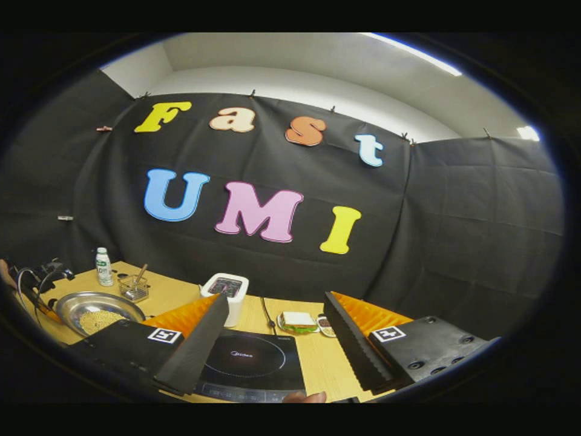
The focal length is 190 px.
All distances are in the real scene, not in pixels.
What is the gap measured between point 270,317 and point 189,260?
0.517 m

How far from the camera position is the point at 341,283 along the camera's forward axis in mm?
921

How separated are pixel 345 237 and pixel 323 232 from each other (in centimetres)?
13.0

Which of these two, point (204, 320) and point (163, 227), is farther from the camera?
point (163, 227)

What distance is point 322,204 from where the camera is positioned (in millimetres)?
880

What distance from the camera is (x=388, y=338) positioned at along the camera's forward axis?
2.22 inches

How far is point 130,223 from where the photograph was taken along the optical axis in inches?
26.83

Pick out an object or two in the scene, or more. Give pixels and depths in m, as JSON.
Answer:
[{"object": "plate", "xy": [280, 326], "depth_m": 0.548}]

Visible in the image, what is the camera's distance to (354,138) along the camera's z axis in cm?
89.5

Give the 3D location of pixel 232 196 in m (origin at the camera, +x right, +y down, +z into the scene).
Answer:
(-0.266, -0.116, 0.812)

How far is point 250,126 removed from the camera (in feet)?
2.695

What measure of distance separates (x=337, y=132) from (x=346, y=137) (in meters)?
0.058

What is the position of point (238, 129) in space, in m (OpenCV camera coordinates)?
(-0.254, -0.531, 0.814)

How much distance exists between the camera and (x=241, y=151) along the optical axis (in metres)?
0.818

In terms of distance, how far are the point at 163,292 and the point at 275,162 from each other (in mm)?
848

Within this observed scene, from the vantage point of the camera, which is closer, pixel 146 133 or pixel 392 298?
pixel 146 133

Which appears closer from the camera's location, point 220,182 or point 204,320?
point 204,320

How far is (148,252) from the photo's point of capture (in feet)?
2.494
